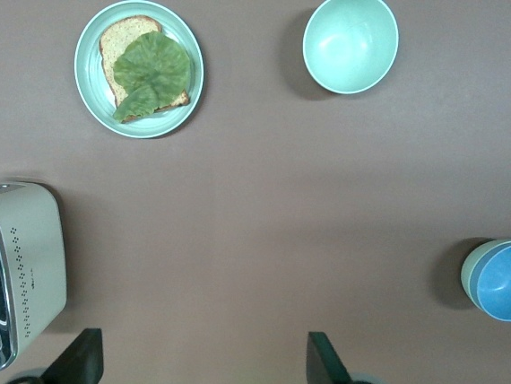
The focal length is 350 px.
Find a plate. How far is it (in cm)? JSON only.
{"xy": [95, 93], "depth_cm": 55.0}
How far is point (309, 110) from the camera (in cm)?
56.2
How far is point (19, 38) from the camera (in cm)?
54.4
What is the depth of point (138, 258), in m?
0.629
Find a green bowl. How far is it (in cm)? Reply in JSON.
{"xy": [350, 35], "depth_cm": 52.4}
